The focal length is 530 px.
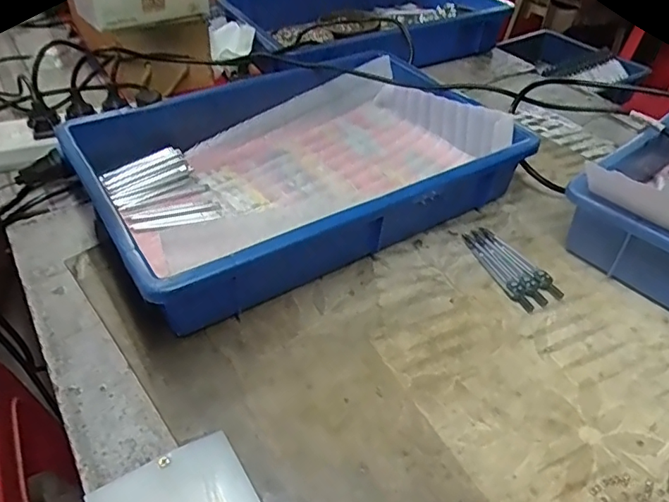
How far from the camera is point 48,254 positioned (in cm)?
48.6

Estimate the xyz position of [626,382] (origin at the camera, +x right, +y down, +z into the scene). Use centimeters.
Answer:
(23.4, 10.6, 42.3)

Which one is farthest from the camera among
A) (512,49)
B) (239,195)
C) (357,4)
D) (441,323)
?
(512,49)

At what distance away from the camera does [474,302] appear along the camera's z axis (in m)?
0.482

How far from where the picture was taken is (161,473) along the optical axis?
0.343m

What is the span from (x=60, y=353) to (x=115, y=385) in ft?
0.187

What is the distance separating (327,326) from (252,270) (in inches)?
3.54

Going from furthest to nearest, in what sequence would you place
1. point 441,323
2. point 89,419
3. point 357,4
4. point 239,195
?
point 357,4 > point 239,195 > point 441,323 > point 89,419

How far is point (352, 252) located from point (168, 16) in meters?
0.401

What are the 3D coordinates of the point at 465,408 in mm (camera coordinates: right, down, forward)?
(100, 120, 401)

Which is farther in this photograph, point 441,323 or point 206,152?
point 206,152

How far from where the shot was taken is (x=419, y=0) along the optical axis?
38.06 inches

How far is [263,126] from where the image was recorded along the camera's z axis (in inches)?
24.98

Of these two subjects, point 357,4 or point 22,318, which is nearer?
point 22,318

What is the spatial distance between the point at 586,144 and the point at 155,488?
62.0 cm

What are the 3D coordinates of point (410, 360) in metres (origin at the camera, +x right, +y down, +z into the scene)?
(0.063, 0.090, 0.432)

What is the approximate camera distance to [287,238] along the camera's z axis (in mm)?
417

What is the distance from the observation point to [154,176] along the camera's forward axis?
1.830 ft

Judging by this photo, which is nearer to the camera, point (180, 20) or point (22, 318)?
point (22, 318)

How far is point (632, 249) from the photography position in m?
0.470

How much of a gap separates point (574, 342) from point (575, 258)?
0.112 meters

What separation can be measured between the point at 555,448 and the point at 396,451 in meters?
0.116

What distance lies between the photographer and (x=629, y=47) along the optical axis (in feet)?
5.661
